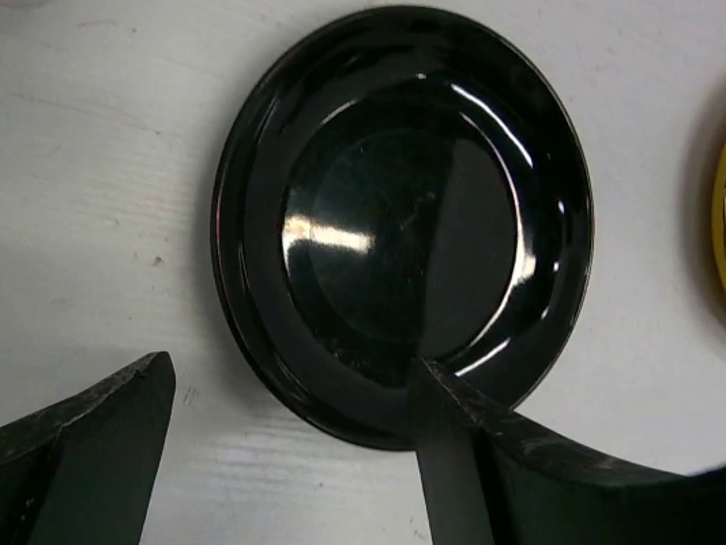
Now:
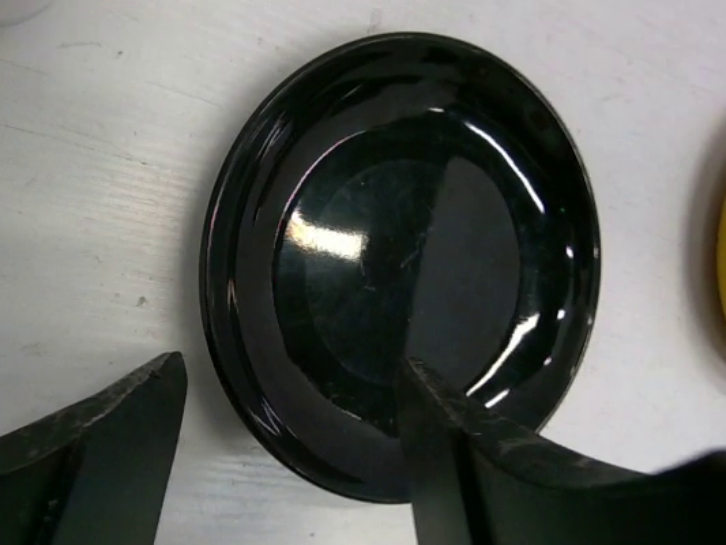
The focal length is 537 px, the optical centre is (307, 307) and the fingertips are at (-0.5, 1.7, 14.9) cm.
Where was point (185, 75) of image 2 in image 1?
[194, 50]
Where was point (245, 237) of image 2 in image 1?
[252, 203]
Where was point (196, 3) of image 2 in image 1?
out of view
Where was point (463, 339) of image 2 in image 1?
[462, 298]
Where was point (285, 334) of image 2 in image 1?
[292, 292]
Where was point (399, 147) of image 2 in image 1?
[397, 115]
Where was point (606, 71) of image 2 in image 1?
[597, 42]
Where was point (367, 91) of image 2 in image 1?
[364, 61]
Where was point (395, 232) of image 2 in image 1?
[394, 197]
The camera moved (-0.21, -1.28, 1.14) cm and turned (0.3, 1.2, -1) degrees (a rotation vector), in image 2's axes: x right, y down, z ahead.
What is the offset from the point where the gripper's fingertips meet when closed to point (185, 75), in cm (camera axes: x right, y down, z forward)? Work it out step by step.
In image 1: (194, 50)
Lens distortion: small
With the camera's turn undone = (194, 50) rotated by (-0.3, -1.2, 1) degrees = (187, 50)
Disparity in y = 50 - 75 = -25 px
Pixels from centre = 50 - 307 = -257 px
Depth = (focal length * move down - pixels from centre * move ahead) / disparity = (537 * (-1.28) - (-257) * 1.14) / (-25) = (-687.36 - (-292.98)) / (-25) = -394.38 / (-25) = 15.8 cm
Right of the camera = (x - centre x) * depth / focal length = (185 - 307) * 15.8 / 537 = -3.6 cm
Down from the camera = (y - centre y) * depth / focal length = (75 - 307) * 15.8 / 537 = -6.8 cm
Offset = (right, down, depth) - fingertips = (-3.6, -6.8, 15.8) - (-0.5, 1.7, 14.9) = (-3.1, -8.5, 0.9) cm
Would the fingertips close on that exact spot? no
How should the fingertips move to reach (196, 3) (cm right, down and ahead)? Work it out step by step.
In image 1: out of view, so can't triangulate
Depth by eye ~ 15.4 cm
Right of the camera = (x - centre x) * depth / focal length = (196 - 307) * 15.4 / 537 = -3.2 cm
Down from the camera = (y - centre y) * depth / focal length = (3 - 307) * 15.4 / 537 = -8.7 cm
Offset = (right, down, depth) - fingertips = (-3.2, -8.7, 15.4) - (-0.5, 1.7, 14.9) = (-2.7, -10.4, 0.5) cm
Would the fingertips close on that exact spot? no
